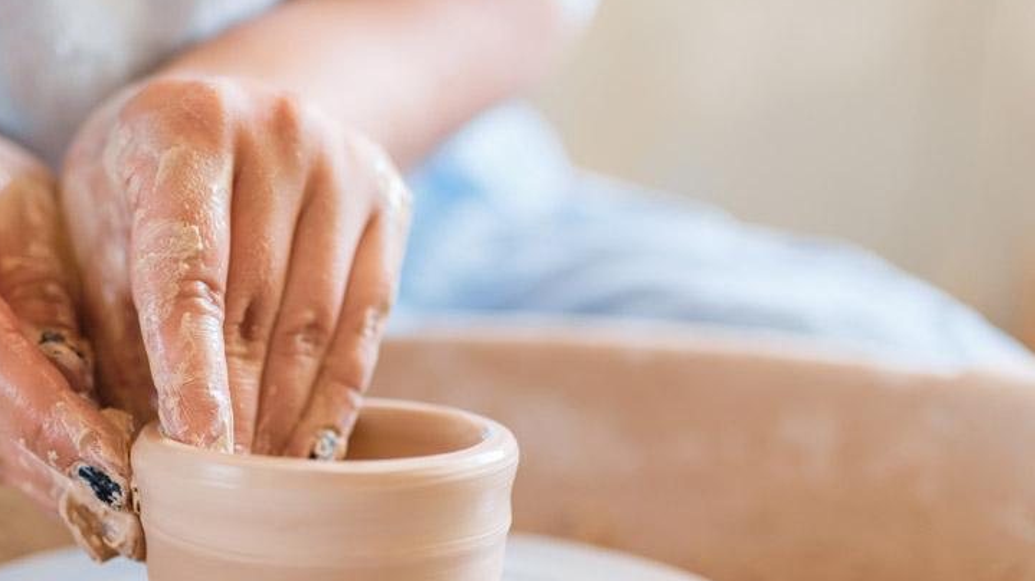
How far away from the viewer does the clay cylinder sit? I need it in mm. 568 mm
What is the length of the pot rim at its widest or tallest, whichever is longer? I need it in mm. 106 mm
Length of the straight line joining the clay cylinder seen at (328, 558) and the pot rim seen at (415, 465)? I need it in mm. 35 mm
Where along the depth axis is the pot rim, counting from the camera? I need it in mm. 570 mm
